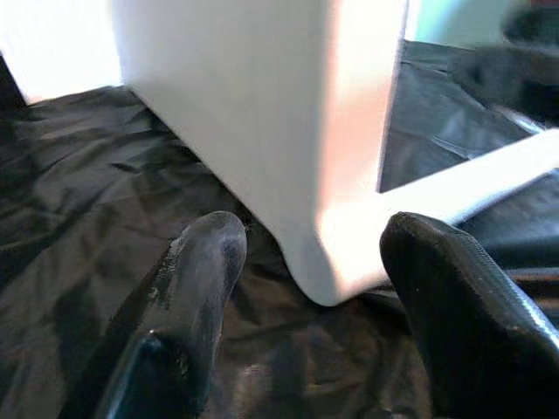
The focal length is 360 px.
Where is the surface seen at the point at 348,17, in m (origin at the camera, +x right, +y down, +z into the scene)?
(0.022, -0.069, 0.126)

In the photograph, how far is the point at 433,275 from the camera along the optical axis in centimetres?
7.6

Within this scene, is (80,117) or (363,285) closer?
(363,285)

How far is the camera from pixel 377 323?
187 mm

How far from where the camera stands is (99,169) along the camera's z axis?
13.31 inches

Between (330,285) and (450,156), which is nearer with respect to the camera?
(330,285)

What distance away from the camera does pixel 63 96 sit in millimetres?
491

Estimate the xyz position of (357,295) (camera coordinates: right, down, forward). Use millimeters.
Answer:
(41, 48, 202)

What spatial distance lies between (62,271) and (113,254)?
0.105 ft

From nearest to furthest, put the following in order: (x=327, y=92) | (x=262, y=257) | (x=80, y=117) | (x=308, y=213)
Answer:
(x=327, y=92) < (x=308, y=213) < (x=262, y=257) < (x=80, y=117)

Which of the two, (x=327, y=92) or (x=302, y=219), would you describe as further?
(x=302, y=219)

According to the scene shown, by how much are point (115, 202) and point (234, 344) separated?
6.94 inches

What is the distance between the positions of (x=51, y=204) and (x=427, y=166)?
0.327 meters

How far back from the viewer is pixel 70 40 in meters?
0.477

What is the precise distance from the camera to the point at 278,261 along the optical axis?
232 mm

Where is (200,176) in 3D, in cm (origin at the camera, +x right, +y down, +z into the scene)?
(-7.8, -3.1, 32.5)

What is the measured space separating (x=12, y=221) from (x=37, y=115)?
23.8 cm

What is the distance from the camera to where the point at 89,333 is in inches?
7.50

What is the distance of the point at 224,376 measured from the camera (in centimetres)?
16.8

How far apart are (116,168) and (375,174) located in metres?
0.265

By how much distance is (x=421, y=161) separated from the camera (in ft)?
1.086

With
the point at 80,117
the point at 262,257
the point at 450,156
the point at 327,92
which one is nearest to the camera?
the point at 327,92

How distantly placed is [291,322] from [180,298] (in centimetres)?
13.7
